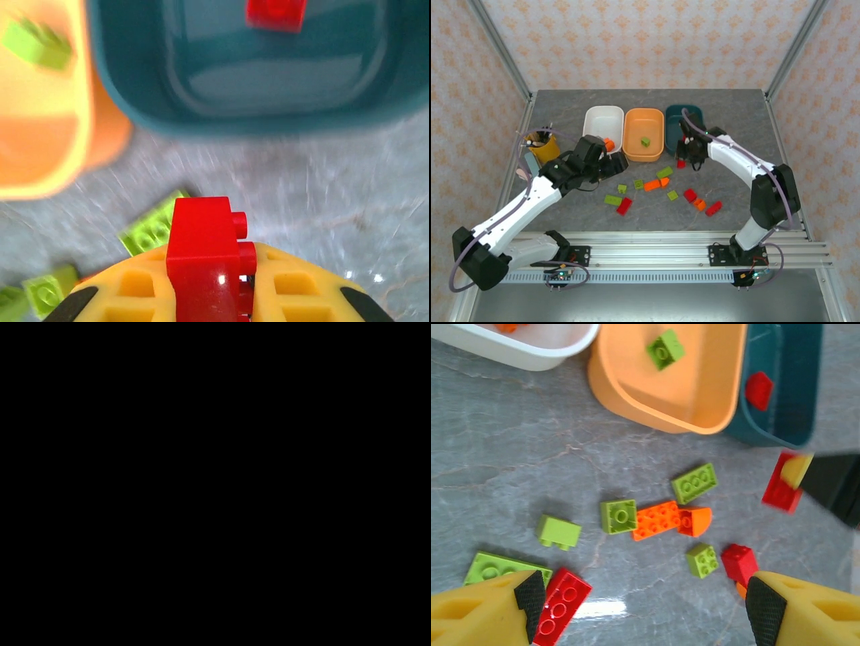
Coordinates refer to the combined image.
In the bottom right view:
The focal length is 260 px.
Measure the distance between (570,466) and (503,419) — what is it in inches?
2.83

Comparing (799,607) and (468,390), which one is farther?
(468,390)

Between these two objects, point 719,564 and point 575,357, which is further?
point 719,564

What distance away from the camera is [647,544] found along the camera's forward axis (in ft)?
1.017

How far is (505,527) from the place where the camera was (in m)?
0.234

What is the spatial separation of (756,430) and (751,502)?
135 millimetres

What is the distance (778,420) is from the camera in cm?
41.8

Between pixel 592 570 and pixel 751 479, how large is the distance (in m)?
0.276

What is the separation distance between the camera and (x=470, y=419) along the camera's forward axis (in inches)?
8.70

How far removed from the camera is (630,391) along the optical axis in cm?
29.6

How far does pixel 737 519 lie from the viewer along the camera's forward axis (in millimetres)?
390

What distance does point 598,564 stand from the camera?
0.916 feet

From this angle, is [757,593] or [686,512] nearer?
[757,593]

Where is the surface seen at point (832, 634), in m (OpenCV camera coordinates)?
(0.040, 0.031, 0.055)

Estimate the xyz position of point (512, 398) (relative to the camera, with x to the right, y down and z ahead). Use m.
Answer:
(-0.118, -0.079, 0.237)

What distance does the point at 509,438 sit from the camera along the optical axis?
23.6 cm

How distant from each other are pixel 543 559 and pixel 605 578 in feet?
0.231
